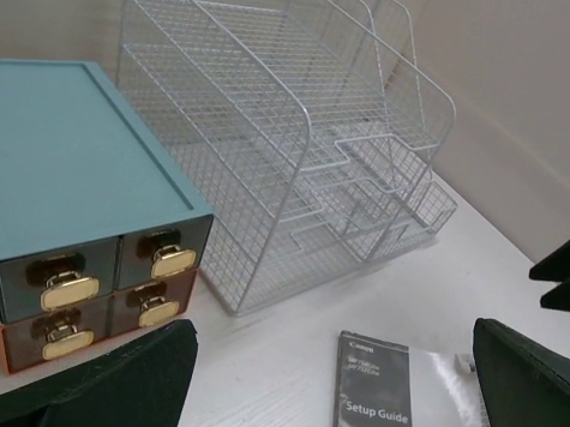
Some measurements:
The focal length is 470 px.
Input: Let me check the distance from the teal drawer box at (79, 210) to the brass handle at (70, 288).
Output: 0.058 m
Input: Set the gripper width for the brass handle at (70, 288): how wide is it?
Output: Close to 0.022 m.
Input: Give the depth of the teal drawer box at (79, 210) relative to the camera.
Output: The depth is 0.342 m.
